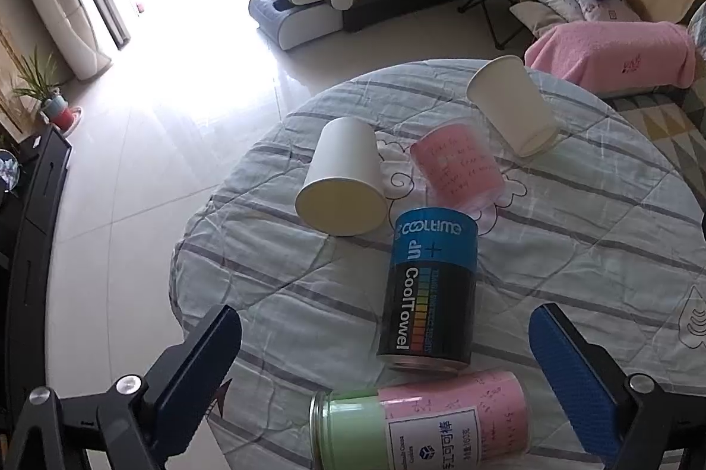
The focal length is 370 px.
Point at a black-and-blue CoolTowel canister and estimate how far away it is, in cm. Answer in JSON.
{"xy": [431, 278], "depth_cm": 23.2}
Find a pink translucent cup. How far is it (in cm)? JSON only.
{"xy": [455, 159], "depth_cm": 29.1}
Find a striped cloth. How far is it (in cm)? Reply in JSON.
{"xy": [593, 226], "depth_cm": 31.2}
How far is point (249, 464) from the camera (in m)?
0.21
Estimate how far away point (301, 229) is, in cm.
31.8
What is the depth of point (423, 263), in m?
0.24
